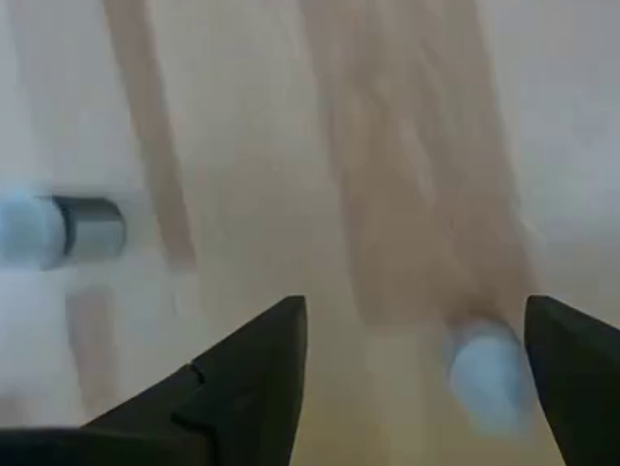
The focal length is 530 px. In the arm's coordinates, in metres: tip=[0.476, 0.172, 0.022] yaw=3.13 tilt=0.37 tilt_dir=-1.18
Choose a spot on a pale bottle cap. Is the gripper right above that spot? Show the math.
Pale bottle cap: pixel (487, 372)
Going straight down, the gripper lands at: (423, 294)
Gap right in the image ≈ 0.015 m
Gap up in the image ≈ -0.015 m
Image right, in the arm's axes = (cos(yaw), sin(yaw)) = (cos(3.13), sin(3.13)) = (-1.000, 0.012)
Image up, in the arm's axes = (-sin(yaw), cos(yaw)) = (-0.012, -1.000)
Move = gap right * image right + gap up * image up = 0.015 * (-1.000, 0.012) + (-0.015) * (-0.012, -1.000) = (-0.015, 0.015) m
New position = tip + move = (0.476, 0.172) + (-0.015, 0.015) = (0.461, 0.187) m
Distance to move = sqrt((-0.015)^2 + 0.015^2) = 0.021 m
Lined up (within 0.02 m)? 0.021 >= 0.02, so no
